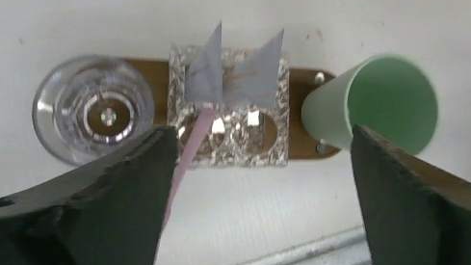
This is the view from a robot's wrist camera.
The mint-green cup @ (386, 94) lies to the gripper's right.
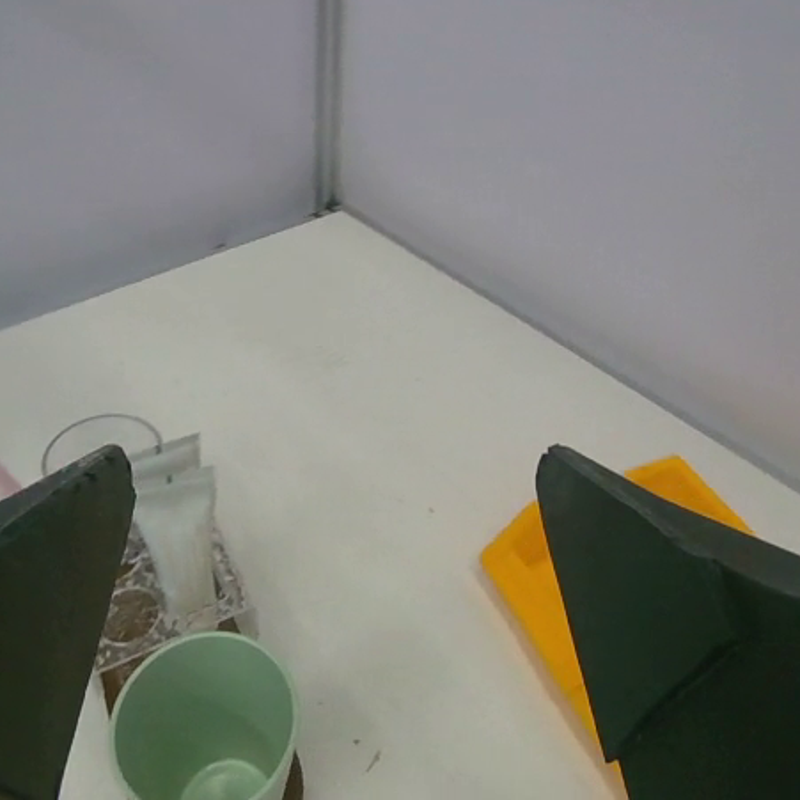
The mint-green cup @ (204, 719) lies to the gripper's left.
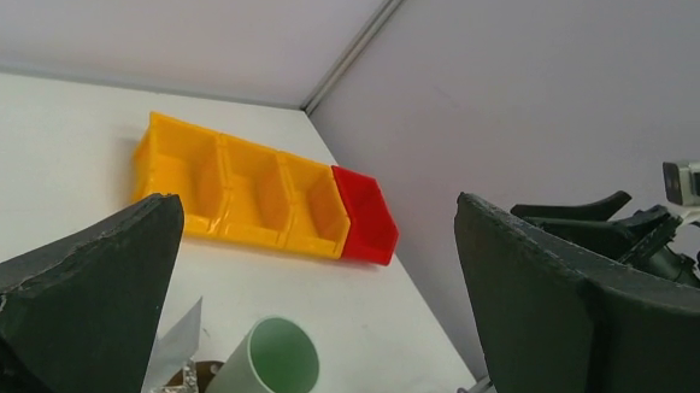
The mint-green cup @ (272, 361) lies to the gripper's left.
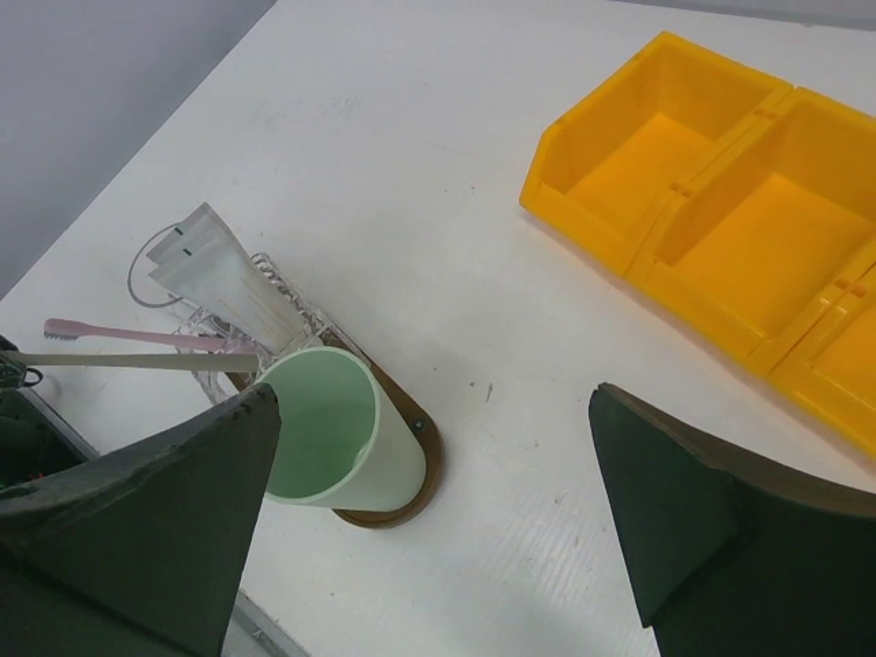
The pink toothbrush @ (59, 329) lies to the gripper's left.
